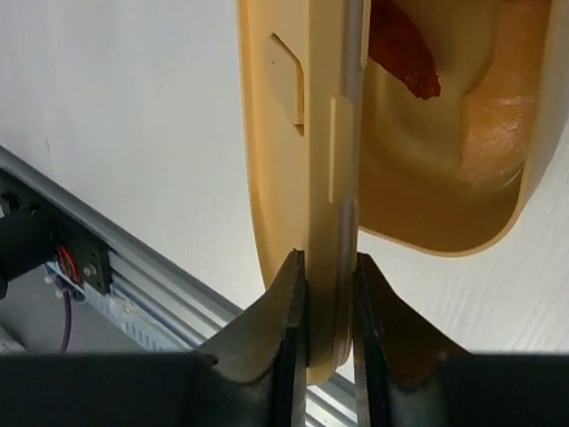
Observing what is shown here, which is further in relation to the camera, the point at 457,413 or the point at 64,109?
the point at 64,109

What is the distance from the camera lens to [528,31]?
0.170 meters

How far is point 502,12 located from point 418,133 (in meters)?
0.067

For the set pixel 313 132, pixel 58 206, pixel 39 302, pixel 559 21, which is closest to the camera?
pixel 313 132

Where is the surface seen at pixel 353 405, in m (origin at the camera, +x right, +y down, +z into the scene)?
(0.050, 0.137, 0.364)

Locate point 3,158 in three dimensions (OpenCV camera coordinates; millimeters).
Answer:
(-306, -61, 582)

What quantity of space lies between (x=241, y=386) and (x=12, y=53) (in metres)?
0.509

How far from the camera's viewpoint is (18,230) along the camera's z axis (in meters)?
0.534

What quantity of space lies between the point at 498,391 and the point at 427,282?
247 mm

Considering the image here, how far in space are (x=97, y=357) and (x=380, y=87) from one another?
0.702 feet

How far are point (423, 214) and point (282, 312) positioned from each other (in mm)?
144

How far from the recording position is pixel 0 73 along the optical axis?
1.640 feet

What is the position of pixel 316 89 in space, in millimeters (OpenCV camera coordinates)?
(6, -23, 95)

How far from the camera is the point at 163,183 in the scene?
1.302ft

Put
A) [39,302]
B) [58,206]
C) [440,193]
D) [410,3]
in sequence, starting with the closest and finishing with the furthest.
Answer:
[410,3]
[440,193]
[58,206]
[39,302]

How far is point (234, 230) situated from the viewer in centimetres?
36.2

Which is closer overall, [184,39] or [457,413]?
[457,413]

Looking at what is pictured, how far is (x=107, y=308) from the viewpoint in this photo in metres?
0.573

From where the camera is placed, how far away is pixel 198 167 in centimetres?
35.7

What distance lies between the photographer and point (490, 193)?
205mm

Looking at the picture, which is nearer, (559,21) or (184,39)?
(559,21)

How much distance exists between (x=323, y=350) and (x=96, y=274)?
0.457m

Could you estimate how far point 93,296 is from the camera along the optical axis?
1.910 ft
